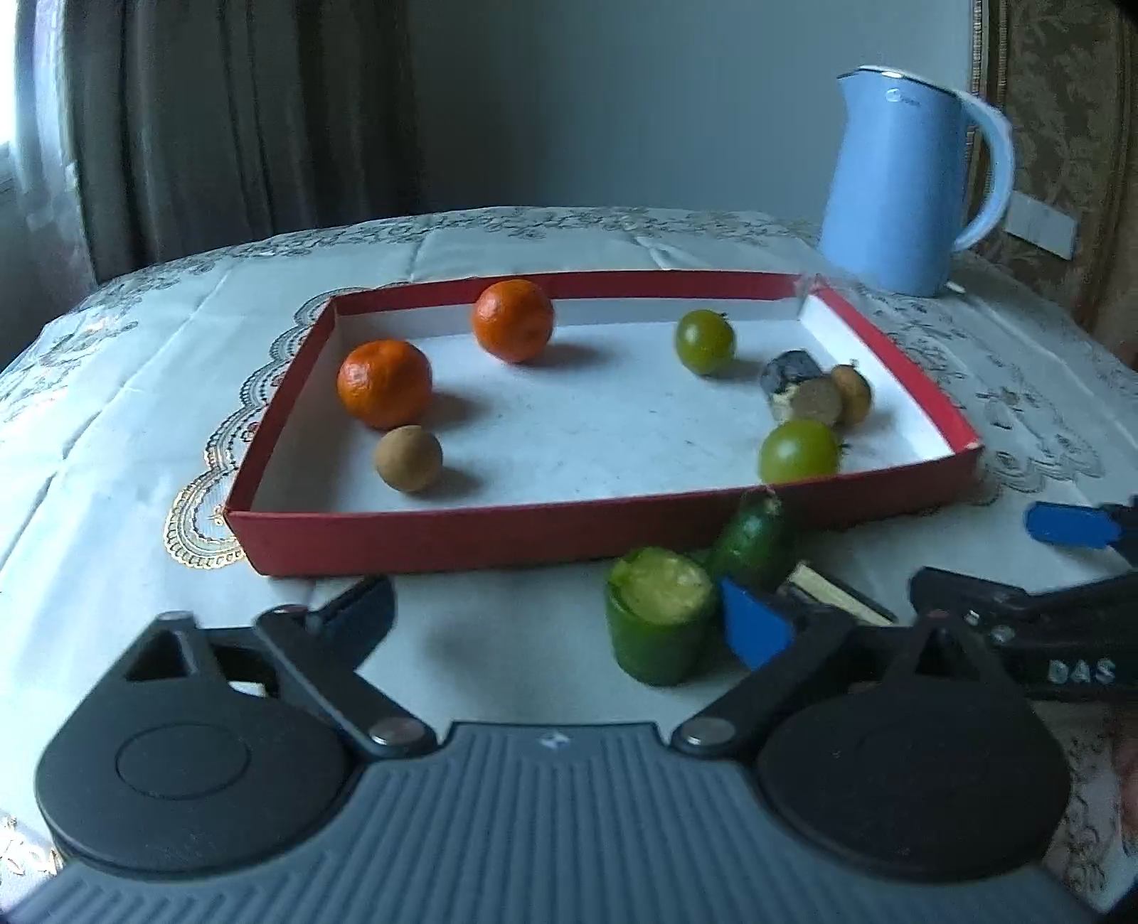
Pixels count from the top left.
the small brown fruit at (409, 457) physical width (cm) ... 2.6
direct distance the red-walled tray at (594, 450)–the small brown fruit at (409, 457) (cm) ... 8.0
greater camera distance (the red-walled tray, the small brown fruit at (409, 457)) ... red-walled tray
